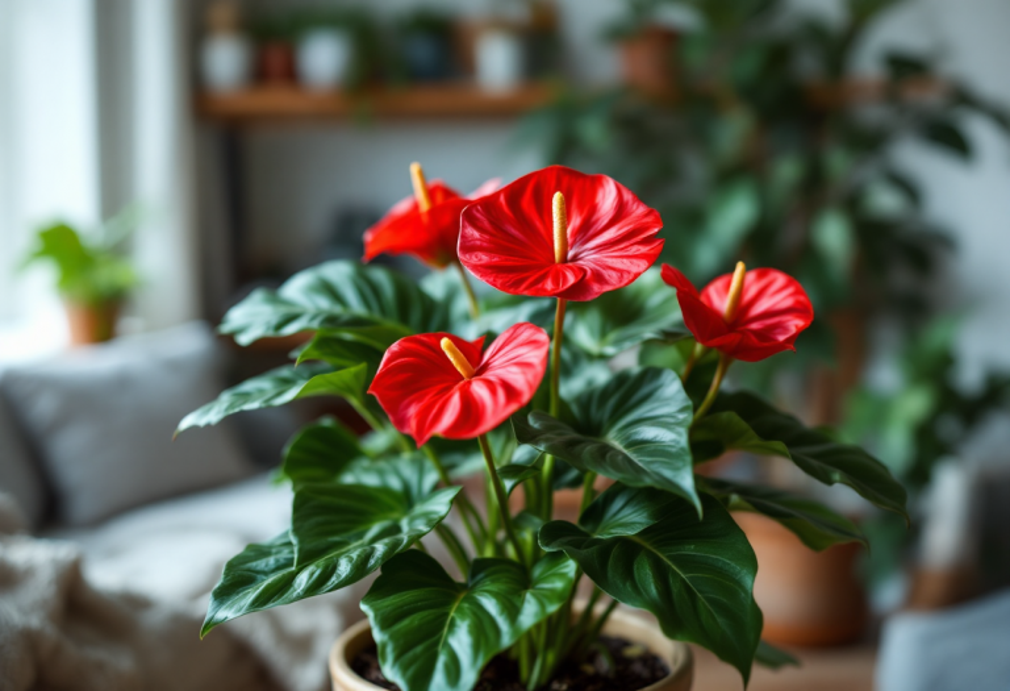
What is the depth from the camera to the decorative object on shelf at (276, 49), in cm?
286.3
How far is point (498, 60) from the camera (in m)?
2.760
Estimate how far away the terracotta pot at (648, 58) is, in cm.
262.1
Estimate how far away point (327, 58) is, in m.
2.760
